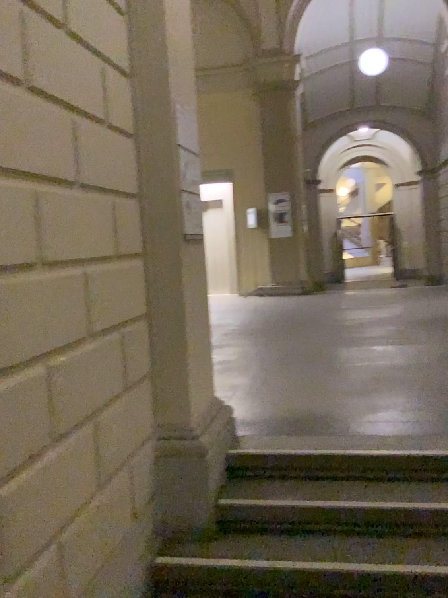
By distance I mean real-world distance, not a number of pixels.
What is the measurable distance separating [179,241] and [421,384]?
2.20 m

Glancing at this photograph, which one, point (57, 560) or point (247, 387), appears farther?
point (247, 387)

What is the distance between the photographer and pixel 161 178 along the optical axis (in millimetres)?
3141

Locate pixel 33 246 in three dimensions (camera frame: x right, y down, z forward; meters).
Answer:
(-0.59, -0.16, 1.96)

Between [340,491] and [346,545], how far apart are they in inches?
12.5

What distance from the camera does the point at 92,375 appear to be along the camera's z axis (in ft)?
7.92

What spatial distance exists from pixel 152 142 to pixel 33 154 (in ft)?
3.83

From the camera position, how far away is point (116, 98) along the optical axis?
274 centimetres

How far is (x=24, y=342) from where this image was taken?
189 cm

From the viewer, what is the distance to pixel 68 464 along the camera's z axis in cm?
217

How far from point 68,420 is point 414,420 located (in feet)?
7.57

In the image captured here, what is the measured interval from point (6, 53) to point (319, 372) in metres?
3.68

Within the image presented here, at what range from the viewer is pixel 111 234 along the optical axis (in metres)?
2.65

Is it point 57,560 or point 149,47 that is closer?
point 57,560

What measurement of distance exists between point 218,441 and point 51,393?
1.60m

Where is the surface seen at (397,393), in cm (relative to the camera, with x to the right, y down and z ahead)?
(117, 63, 430)

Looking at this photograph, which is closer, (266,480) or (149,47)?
(149,47)

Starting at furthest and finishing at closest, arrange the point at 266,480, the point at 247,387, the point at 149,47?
the point at 247,387 > the point at 266,480 > the point at 149,47

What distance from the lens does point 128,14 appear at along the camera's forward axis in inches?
113

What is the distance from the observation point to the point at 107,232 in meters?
2.62

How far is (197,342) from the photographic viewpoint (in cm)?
330

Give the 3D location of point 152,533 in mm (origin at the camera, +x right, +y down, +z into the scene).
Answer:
(-327, 1073, 2968)

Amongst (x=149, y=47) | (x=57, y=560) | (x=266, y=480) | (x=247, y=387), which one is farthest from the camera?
(x=247, y=387)
